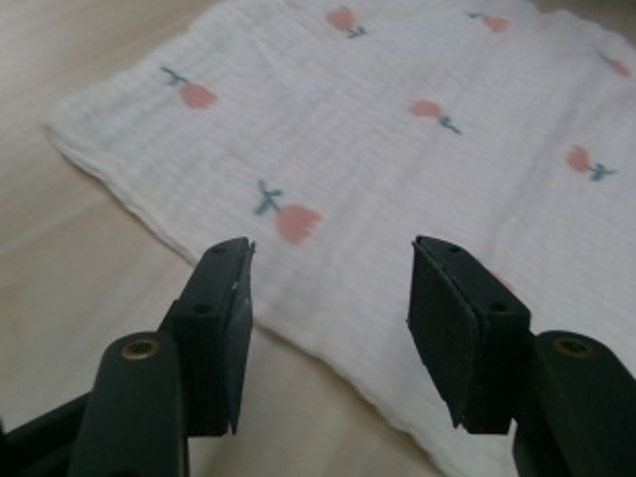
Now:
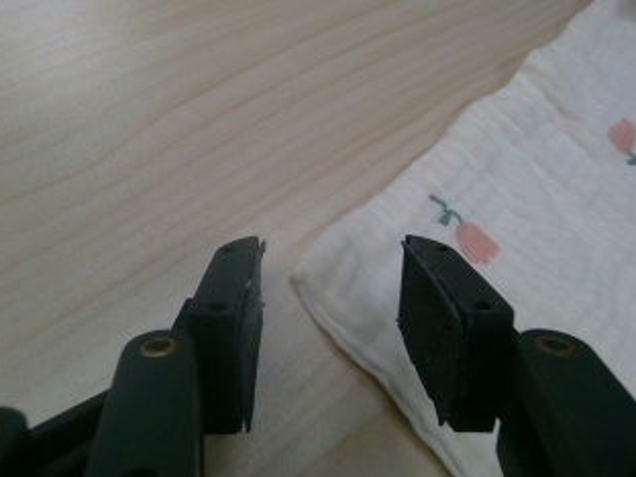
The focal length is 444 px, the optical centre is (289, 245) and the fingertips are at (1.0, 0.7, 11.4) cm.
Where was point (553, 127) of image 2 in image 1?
[283, 17]
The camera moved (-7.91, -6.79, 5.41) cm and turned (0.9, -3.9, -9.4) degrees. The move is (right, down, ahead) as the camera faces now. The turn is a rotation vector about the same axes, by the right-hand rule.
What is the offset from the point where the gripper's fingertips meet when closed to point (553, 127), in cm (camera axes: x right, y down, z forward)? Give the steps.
In image 1: (283, 17)
Lens distortion: small
Without the rotation = (283, 17) rotated by (-0.9, 3.9, 9.4) degrees = (350, 29)
Parallax in x = 350 - 553 = -203 px
Pixels from centre = 350 - 289 = 61 px
Depth = (focal length × move right - pixels from centre × move ahead) / parallax = (444 × (-7.91) - 61 × 5.41) / (-203) = (-3512.04 - 330.01) / (-203) = -3842.05 / (-203) = 18.9 cm
Right of the camera = (x - centre x) × depth / focal length = (553 - 289) × 18.9 / 444 = 11.2 cm
Down from the camera = (y - centre y) × depth / focal length = (127 - 245) × 18.9 / 444 = -5.0 cm
From the fingertips = (right, down, depth) - fingertips = (11.2, -5.0, 18.9) - (1.0, 0.7, 11.4) = (10.2, -5.7, 7.5) cm
Between the fingers? no
